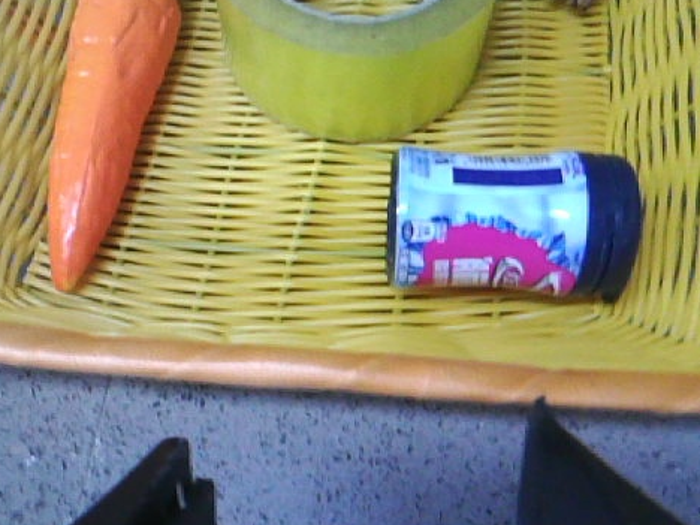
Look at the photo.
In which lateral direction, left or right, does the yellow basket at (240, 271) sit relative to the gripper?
Left.
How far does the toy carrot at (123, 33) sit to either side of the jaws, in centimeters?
Left: 9 centimeters.
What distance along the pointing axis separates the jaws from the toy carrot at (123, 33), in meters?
0.20 meters.
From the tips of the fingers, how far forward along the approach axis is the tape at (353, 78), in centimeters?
17 centimeters.
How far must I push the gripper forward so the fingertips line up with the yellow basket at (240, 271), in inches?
6 inches.
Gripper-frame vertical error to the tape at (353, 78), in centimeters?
Up: 5 centimeters.
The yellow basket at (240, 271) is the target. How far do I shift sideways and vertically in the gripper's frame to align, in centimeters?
Left: 4 centimeters and down: 2 centimeters.
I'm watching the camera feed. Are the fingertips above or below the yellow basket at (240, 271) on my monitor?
Below.
